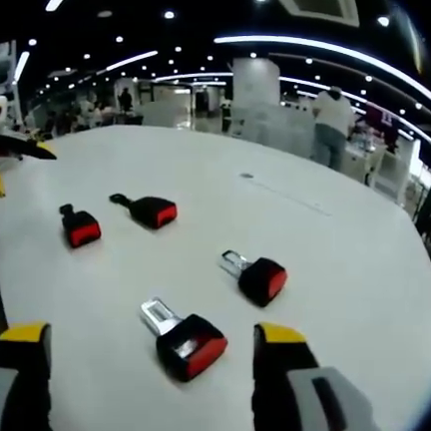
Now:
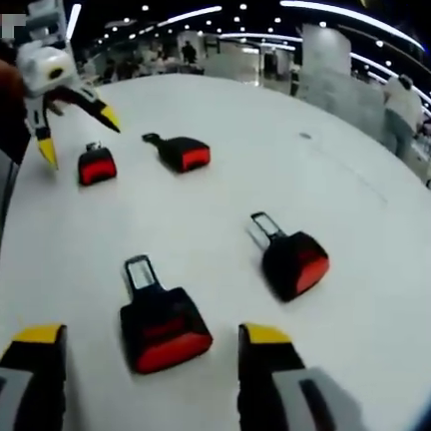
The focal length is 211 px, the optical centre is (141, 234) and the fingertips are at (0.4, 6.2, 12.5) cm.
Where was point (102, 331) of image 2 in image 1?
[139, 360]
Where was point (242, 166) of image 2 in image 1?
[202, 214]
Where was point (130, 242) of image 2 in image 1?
[132, 290]
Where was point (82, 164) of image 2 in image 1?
[68, 228]
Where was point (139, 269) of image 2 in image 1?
[155, 308]
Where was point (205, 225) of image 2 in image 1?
[188, 268]
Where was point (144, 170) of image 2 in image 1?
[121, 228]
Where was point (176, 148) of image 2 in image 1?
[148, 208]
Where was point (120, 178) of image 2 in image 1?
[103, 238]
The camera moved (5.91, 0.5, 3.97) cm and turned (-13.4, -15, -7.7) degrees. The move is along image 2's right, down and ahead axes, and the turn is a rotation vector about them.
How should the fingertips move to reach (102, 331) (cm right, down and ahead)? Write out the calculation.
Match in image 1: (139, 360)
Lens distortion: noticeable, but triangulation still works here
Without the rotation = (139, 360) rotated by (13.4, 15, 7.7) degrees = (180, 304)
Shift in x = 180 - 102 = 78 px
Pixels from centre = 180 - 141 = 39 px
Depth = (focal length * move right - pixels from centre * move ahead) / shift = (211 * 5.91 - 39 * 3.97) / 78 = (1247.01 - 154.83) / 78 = 1092.18 / 78 = 14.0 cm
Right of the camera ~ -2.9 cm
Down from the camera ~ 7.0 cm
From the fingertips = (right, down, depth) - fingertips = (-2.9, 7.0, 14.0) - (0.4, 6.2, 12.5) = (-3.3, 0.8, 1.5) cm
Between the fingers? no
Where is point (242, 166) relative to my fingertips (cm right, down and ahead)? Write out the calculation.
Match in image 1: (202, 214)
Lens distortion: too large to triangulate
Depth by eye ~ 26.3 cm
Right of the camera ~ 14.3 cm
Down from the camera ~ -9.7 cm
From the fingertips = (right, down, depth) - fingertips = (14.3, -9.7, 26.3) - (0.4, 6.2, 12.5) = (13.9, -15.9, 13.8) cm
Between the fingers? no
